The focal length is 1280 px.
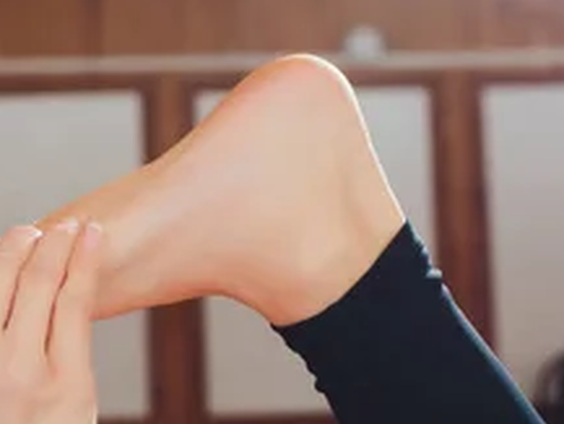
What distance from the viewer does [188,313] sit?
4279 mm

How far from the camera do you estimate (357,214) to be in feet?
2.61

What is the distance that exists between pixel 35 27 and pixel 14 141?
0.39 metres

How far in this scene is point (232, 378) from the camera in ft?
14.1

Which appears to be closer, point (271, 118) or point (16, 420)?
point (16, 420)

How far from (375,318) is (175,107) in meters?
3.60

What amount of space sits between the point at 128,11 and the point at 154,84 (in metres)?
0.26

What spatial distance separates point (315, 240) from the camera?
789mm

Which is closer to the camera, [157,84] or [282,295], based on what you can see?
[282,295]

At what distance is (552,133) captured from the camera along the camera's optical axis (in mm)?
4563

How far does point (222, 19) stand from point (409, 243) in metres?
3.63

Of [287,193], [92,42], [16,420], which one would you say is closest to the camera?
[16,420]

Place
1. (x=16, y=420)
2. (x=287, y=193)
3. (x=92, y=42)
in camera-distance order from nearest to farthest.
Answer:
1. (x=16, y=420)
2. (x=287, y=193)
3. (x=92, y=42)

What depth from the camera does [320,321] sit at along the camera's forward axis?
30.7 inches

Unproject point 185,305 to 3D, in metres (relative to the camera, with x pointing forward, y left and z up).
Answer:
(4.30, 0.32, -0.31)

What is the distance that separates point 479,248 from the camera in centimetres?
446

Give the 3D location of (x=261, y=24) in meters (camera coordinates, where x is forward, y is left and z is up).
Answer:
(4.38, 0.07, 0.63)

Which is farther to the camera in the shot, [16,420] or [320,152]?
[320,152]

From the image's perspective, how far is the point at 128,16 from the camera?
14.1ft

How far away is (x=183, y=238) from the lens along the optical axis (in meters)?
0.82

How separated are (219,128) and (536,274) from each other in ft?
12.5

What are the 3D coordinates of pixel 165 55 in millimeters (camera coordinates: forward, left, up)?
(4314, 393, 522)

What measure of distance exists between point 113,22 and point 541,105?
149 centimetres
